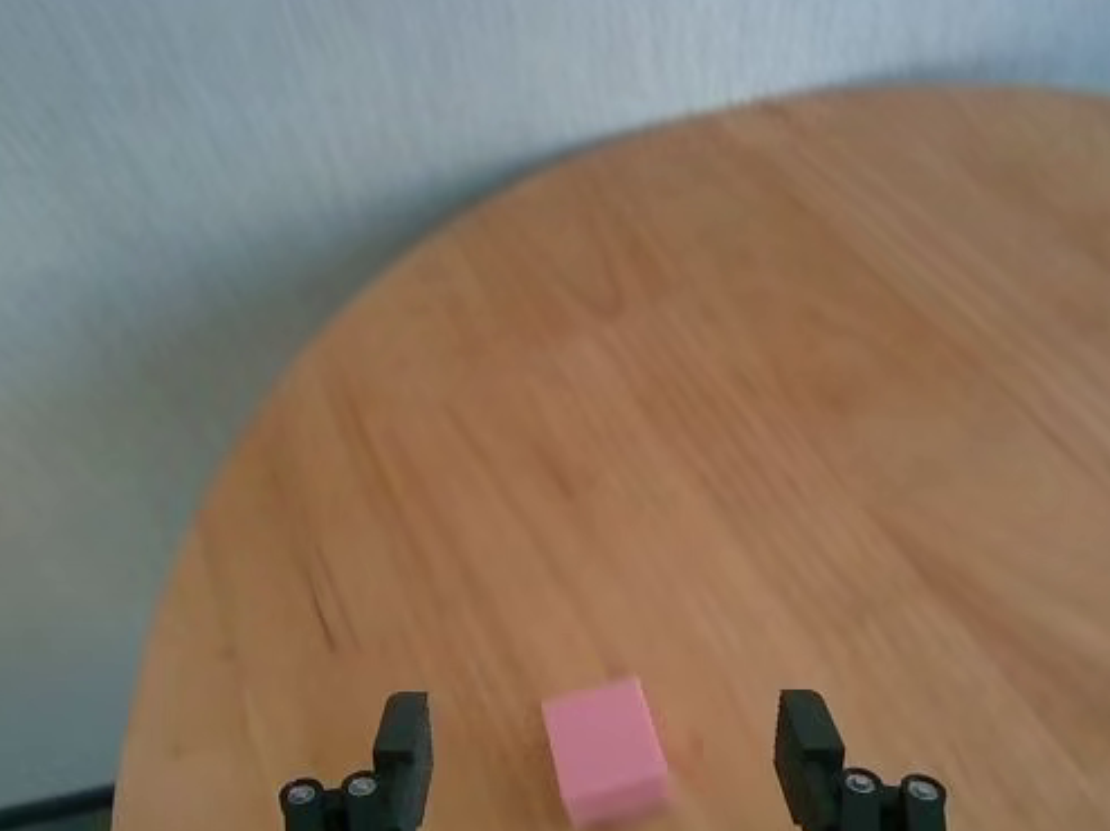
need width of the pink cube
Answer in centimetres. Roughly is fine. Say it as you would aloud.
Three centimetres.
